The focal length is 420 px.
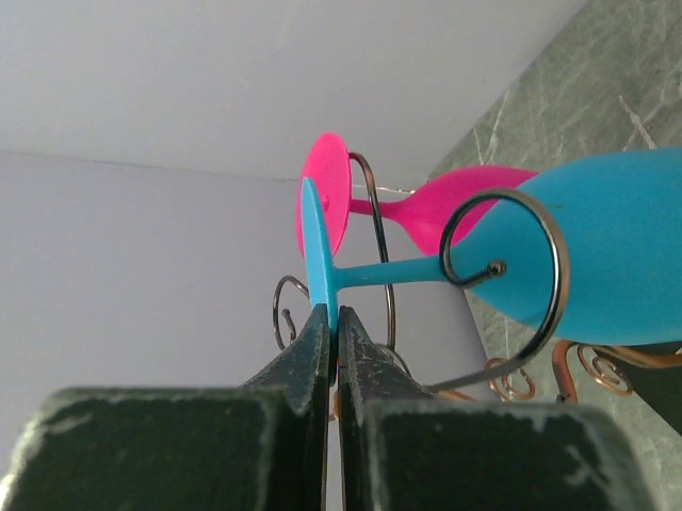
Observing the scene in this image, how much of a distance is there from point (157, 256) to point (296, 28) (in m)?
0.29

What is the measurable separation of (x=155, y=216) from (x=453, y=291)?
43.2 centimetres

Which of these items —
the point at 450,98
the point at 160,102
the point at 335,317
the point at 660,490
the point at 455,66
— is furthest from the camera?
the point at 450,98

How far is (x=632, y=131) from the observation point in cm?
40.5

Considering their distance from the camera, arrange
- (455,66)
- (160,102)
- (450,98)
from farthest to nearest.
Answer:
(450,98) → (455,66) → (160,102)

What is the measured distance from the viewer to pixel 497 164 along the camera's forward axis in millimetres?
556

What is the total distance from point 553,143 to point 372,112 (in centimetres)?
22.1

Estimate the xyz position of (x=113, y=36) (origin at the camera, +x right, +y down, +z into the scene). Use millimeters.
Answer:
(-209, -205, 381)

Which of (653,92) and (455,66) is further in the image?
(455,66)

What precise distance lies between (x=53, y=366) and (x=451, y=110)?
543mm

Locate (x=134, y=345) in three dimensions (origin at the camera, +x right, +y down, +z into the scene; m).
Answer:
(-0.206, 0.088, 0.417)

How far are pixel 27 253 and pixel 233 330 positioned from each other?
22.2 cm

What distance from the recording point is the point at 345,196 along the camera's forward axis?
0.21 m

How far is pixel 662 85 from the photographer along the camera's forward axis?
1.259 feet

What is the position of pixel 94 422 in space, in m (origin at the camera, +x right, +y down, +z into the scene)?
(-0.020, 0.013, 0.033)

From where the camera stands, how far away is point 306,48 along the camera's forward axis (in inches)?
17.14

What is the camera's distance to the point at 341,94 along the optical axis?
50.0 centimetres

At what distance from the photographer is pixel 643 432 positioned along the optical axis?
1.270 ft

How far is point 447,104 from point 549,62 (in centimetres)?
12.6

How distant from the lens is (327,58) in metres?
0.45

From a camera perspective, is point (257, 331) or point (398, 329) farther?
point (398, 329)

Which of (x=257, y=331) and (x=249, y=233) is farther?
(x=249, y=233)

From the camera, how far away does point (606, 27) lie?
0.43 metres
